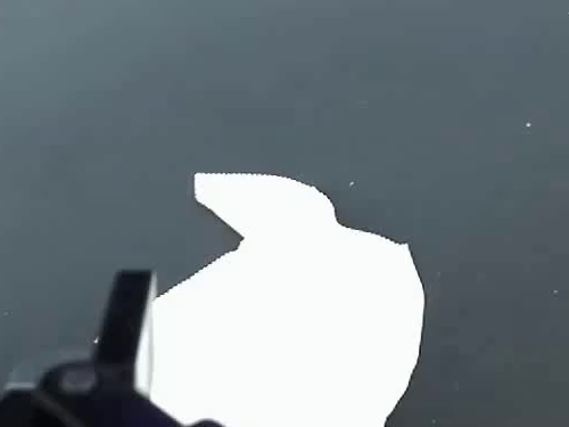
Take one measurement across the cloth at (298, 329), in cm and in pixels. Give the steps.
True span: about 16.7 cm
Edges: (190, 276), (409, 384)
Apparent span = sqrt((409 - 190)^2 + (384 - 276)^2) = 244 px
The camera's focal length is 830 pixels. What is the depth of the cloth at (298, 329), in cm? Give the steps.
Distance from the camera = focal length * true span / apparent span = 830 * 16.7 / 244 = 56.8 cm
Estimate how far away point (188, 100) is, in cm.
52.7
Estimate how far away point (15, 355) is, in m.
0.544
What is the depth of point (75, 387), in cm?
11.4
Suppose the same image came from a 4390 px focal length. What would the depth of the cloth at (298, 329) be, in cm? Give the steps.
Distance from the camera = focal length * true span / apparent span = 4390 * 16.7 / 244 = 300.5 cm
